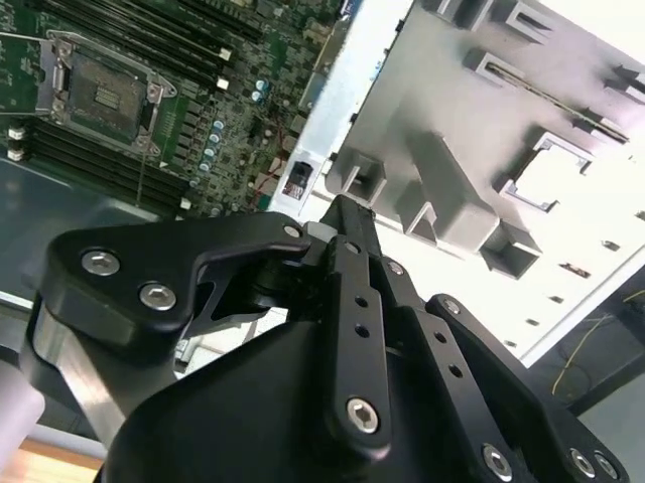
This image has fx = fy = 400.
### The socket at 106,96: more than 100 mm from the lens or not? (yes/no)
Yes

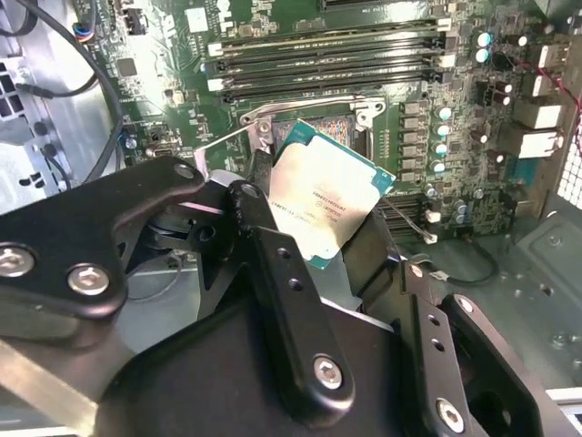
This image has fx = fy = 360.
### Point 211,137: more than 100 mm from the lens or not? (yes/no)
Yes

